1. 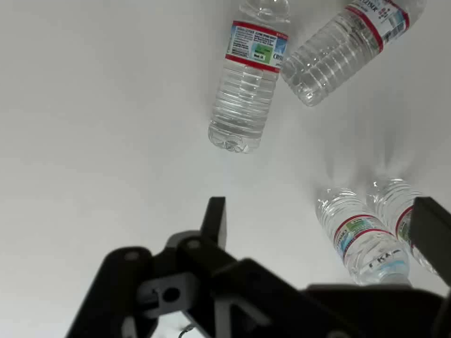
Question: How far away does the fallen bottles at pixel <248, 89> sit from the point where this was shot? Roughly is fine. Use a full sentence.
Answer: The camera's distance to the fallen bottles at pixel <248, 89> comes out to 0.37 m.

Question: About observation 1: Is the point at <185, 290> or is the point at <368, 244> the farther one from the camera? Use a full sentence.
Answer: When the point at <185, 290> and the point at <368, 244> are compared by camera distance, the farther is the point at <368, 244>.

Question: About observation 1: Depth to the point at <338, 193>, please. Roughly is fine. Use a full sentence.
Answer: The picture puts the point at <338, 193> at a depth of 0.47 m.

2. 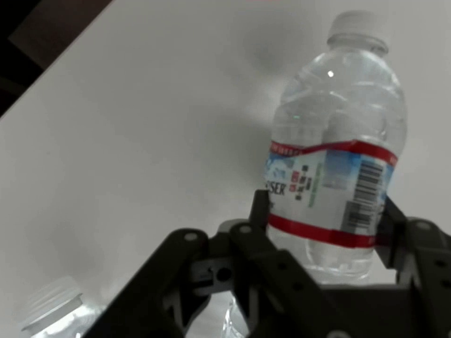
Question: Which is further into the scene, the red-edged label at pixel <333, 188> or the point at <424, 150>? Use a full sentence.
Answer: Of the red-edged label at pixel <333, 188> and the point at <424, 150>, the one sitting further away is the point at <424, 150>.

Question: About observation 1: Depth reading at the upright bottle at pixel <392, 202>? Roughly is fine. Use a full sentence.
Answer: From the lens, the upright bottle at pixel <392, 202> is about 0.43 m away.

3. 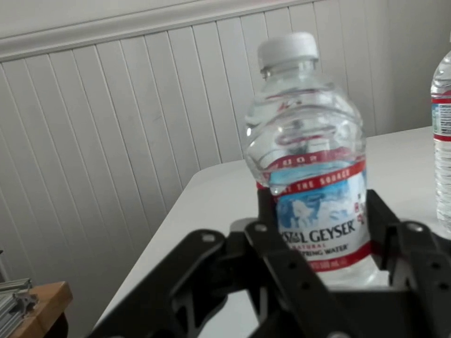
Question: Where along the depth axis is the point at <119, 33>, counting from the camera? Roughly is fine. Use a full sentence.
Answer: Along the camera's viewing axis, the point at <119, 33> is 1.21 m out.

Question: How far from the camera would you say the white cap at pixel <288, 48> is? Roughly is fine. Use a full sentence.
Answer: The white cap at pixel <288, 48> sits 0.16 m from the camera.

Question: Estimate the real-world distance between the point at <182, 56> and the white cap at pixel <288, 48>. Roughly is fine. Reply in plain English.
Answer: Straight-line distance, the point at <182, 56> to the white cap at pixel <288, 48>: 1.12 m.

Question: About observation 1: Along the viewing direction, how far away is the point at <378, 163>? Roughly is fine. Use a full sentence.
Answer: Along the camera's viewing axis, the point at <378, 163> is 0.47 m out.

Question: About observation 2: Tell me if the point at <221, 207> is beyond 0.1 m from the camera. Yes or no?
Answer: yes

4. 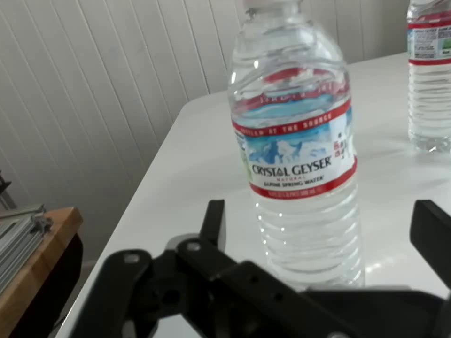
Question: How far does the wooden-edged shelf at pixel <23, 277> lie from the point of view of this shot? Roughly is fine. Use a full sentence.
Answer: The distance between the lens and the wooden-edged shelf at pixel <23, 277> is 0.42 m.

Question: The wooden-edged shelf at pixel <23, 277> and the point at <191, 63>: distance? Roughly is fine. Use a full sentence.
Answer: The direct distance between the wooden-edged shelf at pixel <23, 277> and the point at <191, 63> works out to 0.99 m.

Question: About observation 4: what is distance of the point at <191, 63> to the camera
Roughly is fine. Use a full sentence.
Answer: The z-distance from the camera to the point at <191, 63> is 1.26 m.

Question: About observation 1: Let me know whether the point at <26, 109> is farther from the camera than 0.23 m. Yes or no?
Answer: yes

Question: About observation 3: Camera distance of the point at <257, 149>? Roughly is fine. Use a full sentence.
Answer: The point at <257, 149> lies at roughly 0.16 m from the camera.

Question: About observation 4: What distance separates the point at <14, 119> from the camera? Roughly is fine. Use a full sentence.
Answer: The distance between the lens and the point at <14, 119> is 1.36 m.

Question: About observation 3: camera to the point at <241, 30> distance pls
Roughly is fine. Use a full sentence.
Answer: The distance between the lens and the point at <241, 30> is 1.18 m.

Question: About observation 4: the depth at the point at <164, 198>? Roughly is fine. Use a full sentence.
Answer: The point at <164, 198> has a depth from the camera of 0.43 m.

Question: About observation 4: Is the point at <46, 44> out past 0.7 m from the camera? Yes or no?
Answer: yes

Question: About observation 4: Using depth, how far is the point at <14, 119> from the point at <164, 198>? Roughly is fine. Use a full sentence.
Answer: Taking depth into account, the point at <14, 119> and the point at <164, 198> are 1.19 m apart.

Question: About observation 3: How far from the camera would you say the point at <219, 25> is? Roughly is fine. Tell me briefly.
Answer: The point at <219, 25> is at a depth of 1.18 m.

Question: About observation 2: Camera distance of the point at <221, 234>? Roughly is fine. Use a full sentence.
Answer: The distance between the lens and the point at <221, 234> is 0.13 m.

